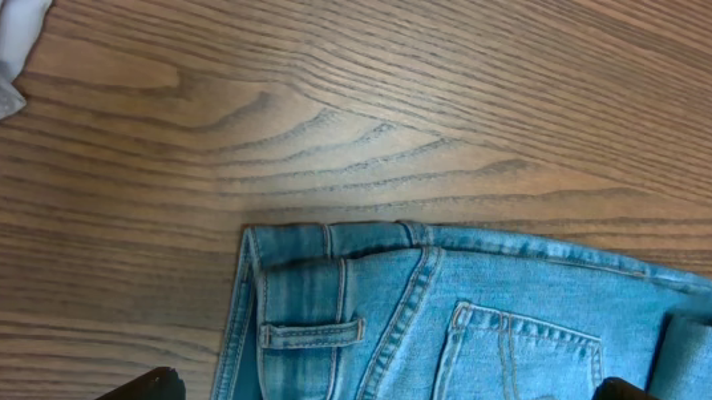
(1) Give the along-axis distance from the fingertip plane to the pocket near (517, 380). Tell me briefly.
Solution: Something like 5.0 inches.
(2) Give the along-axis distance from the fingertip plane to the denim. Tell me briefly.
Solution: Something like 4.4 inches.
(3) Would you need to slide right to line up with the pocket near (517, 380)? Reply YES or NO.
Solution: YES
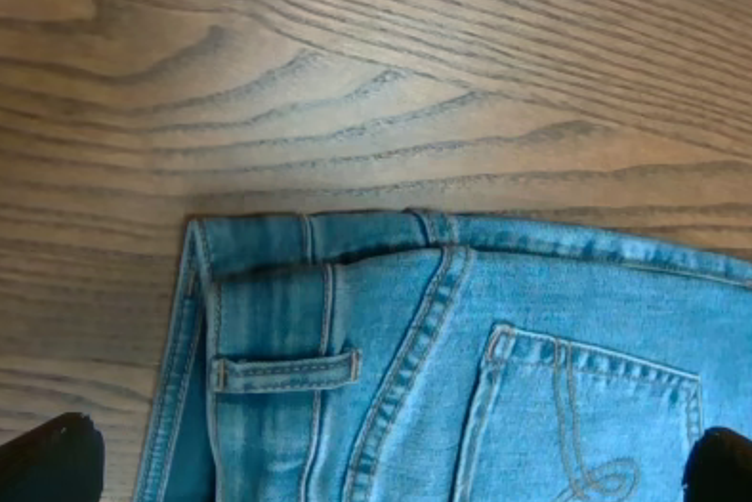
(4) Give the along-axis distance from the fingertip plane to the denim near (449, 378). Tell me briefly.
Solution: Something like 4.4 inches.
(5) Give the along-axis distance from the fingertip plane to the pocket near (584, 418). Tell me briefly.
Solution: Something like 5.0 inches.
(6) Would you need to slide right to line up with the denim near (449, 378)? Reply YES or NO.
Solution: YES
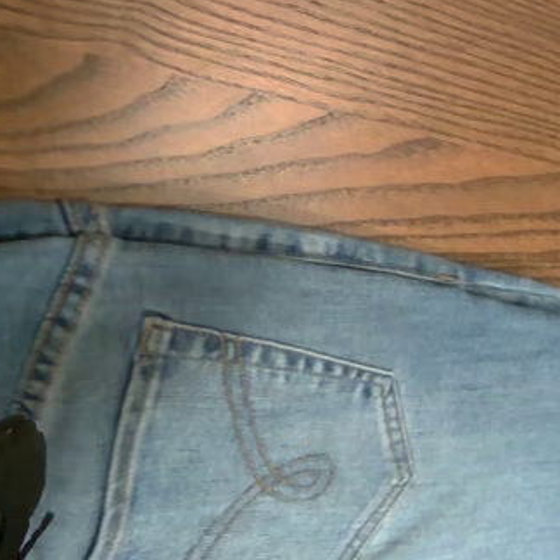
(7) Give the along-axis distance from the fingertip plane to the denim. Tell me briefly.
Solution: Something like 5.1 inches.
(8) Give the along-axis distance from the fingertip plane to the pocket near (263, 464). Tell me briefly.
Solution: Something like 4.5 inches.
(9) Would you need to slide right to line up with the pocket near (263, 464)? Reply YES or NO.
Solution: NO
